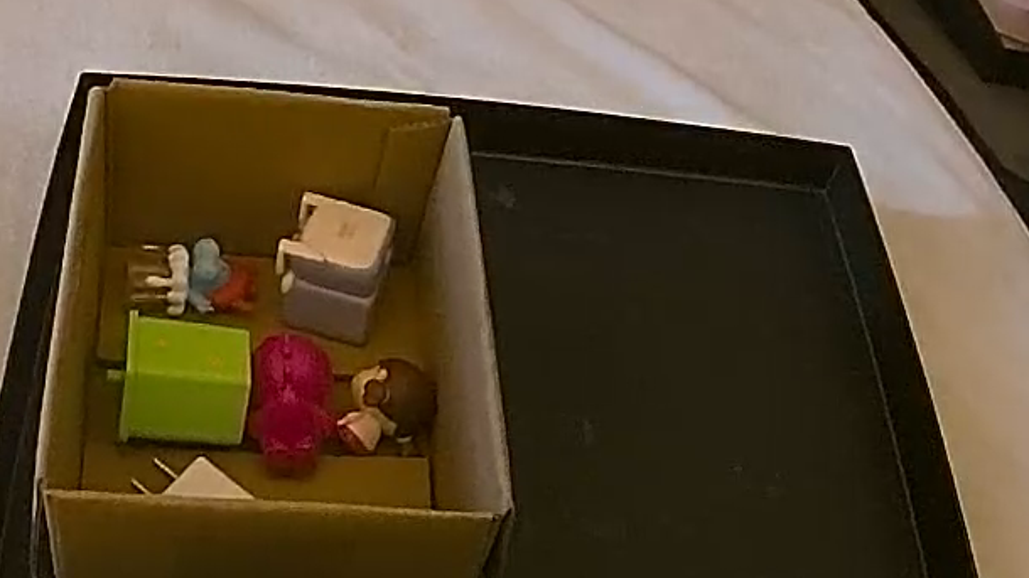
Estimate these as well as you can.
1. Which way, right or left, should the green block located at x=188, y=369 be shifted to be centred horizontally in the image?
right
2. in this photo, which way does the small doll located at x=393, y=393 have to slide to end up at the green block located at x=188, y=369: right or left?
left
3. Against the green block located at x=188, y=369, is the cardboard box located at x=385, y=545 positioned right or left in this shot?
right
